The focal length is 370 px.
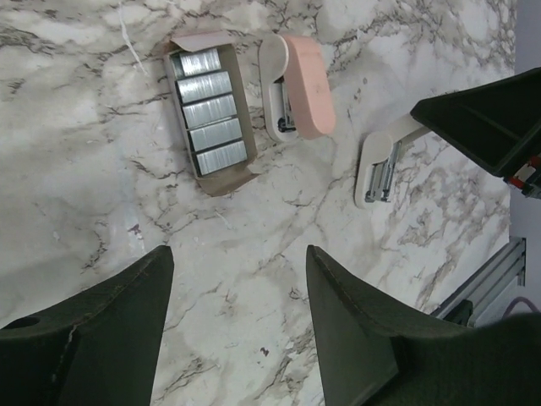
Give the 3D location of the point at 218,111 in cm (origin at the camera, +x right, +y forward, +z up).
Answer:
(-3.0, 21.2, 5.3)

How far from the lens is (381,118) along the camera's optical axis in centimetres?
33.4

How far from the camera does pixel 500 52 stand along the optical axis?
1.660 ft

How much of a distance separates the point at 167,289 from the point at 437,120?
0.718 ft

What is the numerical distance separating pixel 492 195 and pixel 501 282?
0.156 meters

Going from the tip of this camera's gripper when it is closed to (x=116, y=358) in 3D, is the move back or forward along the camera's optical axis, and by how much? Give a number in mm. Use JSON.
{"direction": "back", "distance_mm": 65}

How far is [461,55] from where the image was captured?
42.7 cm

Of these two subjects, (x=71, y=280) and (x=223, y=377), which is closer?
(x=71, y=280)

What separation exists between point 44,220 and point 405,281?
13.64 inches

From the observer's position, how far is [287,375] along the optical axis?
285mm

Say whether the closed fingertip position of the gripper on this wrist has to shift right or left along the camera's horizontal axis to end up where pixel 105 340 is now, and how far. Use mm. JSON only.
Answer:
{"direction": "left", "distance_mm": 23}

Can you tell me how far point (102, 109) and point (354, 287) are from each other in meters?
0.146

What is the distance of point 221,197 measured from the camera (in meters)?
0.227

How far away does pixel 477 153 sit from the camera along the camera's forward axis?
0.778ft

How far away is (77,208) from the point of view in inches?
6.77

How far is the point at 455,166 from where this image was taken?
44.7 centimetres

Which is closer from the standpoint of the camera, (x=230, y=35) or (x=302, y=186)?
(x=230, y=35)

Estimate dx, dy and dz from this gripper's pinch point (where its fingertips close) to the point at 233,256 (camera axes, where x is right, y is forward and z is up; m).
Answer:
(-0.011, 0.089, -0.014)

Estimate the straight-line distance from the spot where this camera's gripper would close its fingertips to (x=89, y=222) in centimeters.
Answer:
8.2

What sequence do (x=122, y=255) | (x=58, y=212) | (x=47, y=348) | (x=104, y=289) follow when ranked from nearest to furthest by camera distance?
(x=47, y=348)
(x=104, y=289)
(x=58, y=212)
(x=122, y=255)

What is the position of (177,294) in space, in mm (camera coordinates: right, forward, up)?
(-55, 213, -54)

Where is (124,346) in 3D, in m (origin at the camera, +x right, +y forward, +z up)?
(-0.036, 0.088, -0.036)

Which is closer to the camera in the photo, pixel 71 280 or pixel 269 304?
pixel 71 280

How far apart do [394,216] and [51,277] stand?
30.0cm

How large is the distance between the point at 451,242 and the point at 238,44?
372mm

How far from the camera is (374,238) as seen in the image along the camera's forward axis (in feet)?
1.134

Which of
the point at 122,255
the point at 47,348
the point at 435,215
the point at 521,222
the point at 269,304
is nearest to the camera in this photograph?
the point at 47,348
